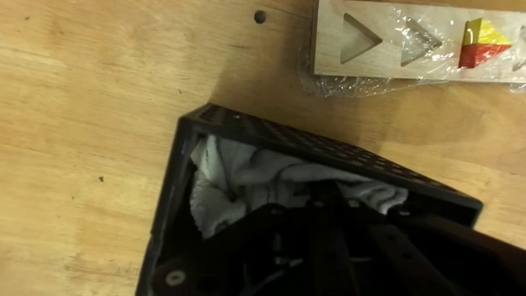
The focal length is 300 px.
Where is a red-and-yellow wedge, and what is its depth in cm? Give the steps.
Location: (483, 45)
Opposite edges: (466, 22), (487, 60)
Span in the image = √((487 − 466)² + (60 − 22)²) = 43 px
True span ≈ 3.3 cm
Distance = focal length × true span ÷ span in the image = 300 × 3.3 ÷ 43 = 23.0 cm
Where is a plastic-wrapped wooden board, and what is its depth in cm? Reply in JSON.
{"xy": [393, 63], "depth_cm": 23.0}
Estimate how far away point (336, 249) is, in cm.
9.1
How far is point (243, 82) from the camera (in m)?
0.239
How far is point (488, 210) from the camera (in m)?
0.287
